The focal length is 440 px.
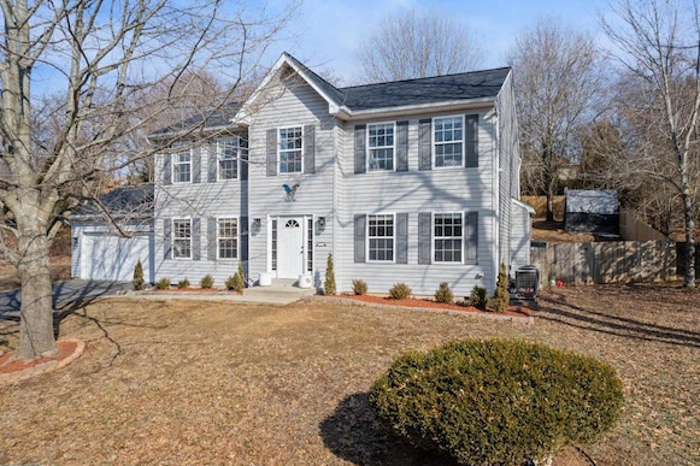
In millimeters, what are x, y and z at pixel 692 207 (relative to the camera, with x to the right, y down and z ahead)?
(12353, -913, 15890)

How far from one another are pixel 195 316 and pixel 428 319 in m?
5.56

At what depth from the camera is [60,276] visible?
19820 millimetres

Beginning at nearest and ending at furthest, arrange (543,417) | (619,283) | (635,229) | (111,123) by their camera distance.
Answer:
(543,417)
(111,123)
(619,283)
(635,229)

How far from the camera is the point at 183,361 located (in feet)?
23.6

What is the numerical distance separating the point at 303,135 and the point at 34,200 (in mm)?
7659

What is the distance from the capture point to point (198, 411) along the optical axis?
17.6 ft

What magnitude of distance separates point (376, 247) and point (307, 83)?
17.6ft

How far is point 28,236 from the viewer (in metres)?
7.24

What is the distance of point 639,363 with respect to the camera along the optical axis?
7.27 m

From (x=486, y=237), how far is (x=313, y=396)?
797 centimetres

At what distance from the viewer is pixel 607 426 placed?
11.5 ft

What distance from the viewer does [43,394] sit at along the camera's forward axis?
620cm

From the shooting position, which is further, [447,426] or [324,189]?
[324,189]

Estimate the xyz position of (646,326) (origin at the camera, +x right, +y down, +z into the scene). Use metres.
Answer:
(6.76, 2.15, 10.01)

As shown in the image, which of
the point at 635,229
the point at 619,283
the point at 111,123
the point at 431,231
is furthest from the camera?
the point at 635,229

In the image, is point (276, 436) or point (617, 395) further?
point (276, 436)

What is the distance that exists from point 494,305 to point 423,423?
831cm

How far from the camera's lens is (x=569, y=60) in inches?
1146

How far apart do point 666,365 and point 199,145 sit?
27.8 feet

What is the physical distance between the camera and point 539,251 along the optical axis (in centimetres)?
1693

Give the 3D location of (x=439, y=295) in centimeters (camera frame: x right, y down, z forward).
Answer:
(242, 170, 1184)

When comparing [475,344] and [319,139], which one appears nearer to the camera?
[475,344]
